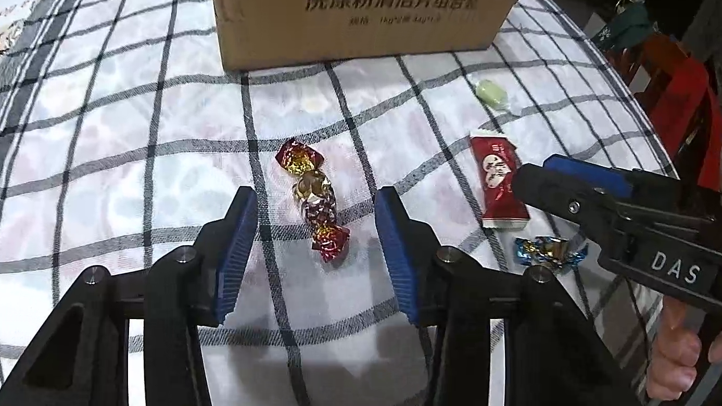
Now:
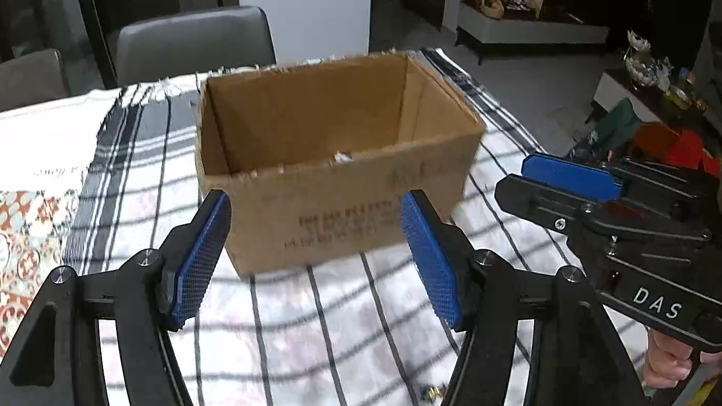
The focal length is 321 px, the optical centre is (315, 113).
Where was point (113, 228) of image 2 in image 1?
[58, 42]
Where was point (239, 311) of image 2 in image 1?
[221, 120]
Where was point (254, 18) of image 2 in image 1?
out of view
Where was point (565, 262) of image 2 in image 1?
[612, 121]
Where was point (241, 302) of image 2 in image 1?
[225, 108]
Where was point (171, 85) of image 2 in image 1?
out of view
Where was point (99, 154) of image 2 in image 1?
out of view
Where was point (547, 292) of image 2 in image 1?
on the gripper
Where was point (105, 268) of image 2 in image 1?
[36, 89]
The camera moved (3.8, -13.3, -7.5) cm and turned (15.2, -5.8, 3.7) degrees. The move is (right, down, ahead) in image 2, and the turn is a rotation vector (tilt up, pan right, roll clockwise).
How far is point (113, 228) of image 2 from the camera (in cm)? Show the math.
Same point in image 1: (58, 42)
Lens distortion: too large to triangulate
Depth ≈ 32.7 cm
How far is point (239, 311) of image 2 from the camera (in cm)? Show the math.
Same point in image 1: (221, 120)
Lens distortion: too large to triangulate
Depth ≈ 25.9 cm
